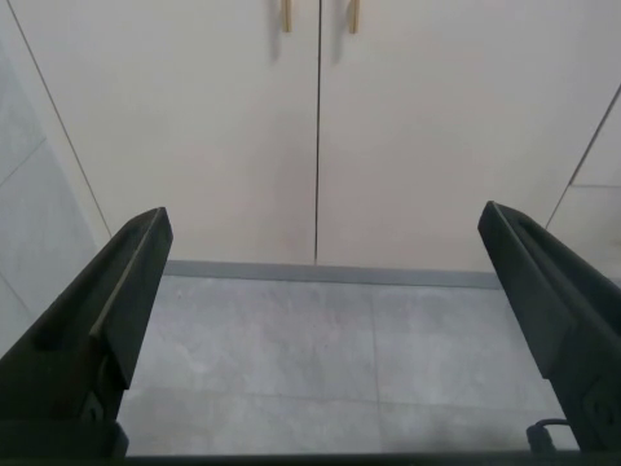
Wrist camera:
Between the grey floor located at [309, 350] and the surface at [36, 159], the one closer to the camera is the surface at [36, 159].
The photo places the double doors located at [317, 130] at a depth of 67.0 cm.
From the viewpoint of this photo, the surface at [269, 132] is 67.5 cm away.
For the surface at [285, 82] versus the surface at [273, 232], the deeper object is the surface at [273, 232].
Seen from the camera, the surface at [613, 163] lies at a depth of 70.3 cm.
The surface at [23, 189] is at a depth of 63.0 cm.
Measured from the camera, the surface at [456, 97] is 62.8 cm away.
